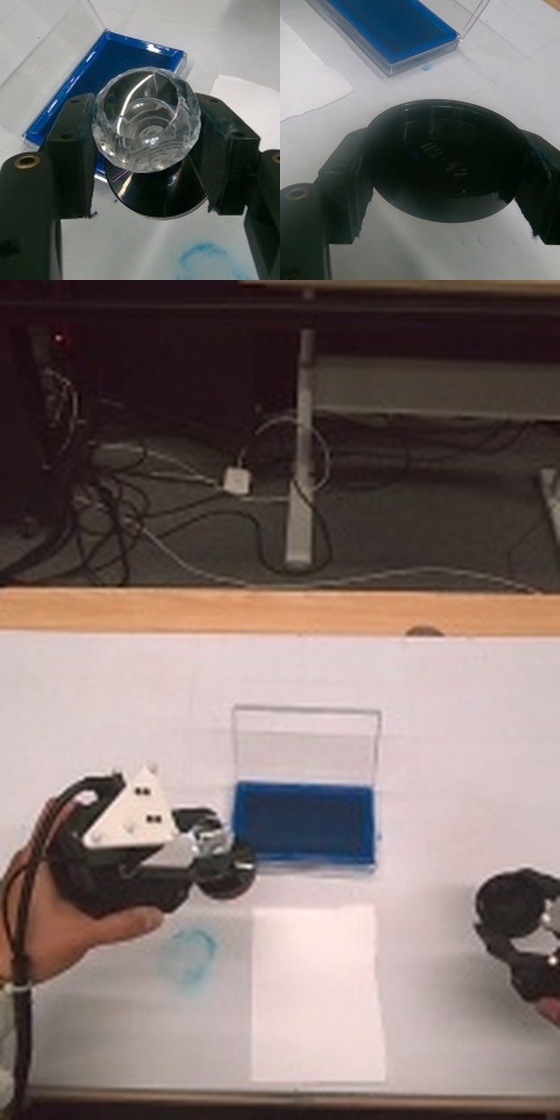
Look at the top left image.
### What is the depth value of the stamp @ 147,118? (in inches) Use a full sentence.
The z-distance from the camera to the stamp @ 147,118 is 3.8 in.

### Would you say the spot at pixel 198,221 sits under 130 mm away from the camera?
No

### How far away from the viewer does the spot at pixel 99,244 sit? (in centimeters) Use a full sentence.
Seen from the camera, the spot at pixel 99,244 lies at a depth of 19.2 cm.

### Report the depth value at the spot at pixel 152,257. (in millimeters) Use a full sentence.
Relative to the camera, the spot at pixel 152,257 sits at a depth of 185 mm.

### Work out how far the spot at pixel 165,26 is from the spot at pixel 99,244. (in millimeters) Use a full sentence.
The spot at pixel 99,244 lies at a distance from the spot at pixel 165,26 of about 221 mm.

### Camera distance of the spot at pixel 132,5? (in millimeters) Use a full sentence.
The distance between the lens and the spot at pixel 132,5 is 314 mm.

